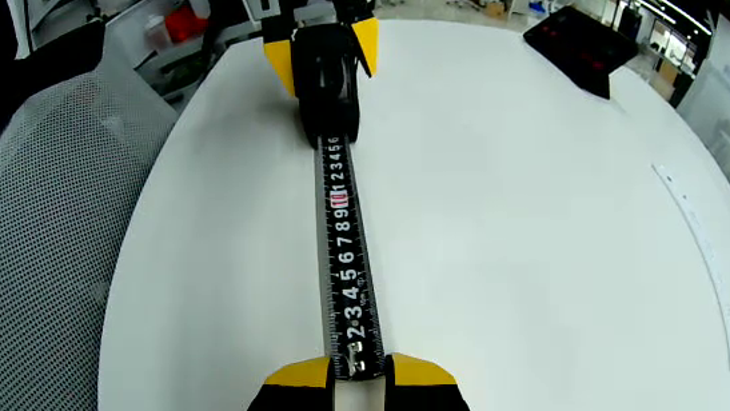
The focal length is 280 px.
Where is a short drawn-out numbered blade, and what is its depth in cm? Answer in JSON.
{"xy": [355, 347], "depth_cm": 11.7}
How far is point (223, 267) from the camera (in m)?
0.16
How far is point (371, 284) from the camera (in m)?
0.14
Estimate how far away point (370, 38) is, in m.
0.19
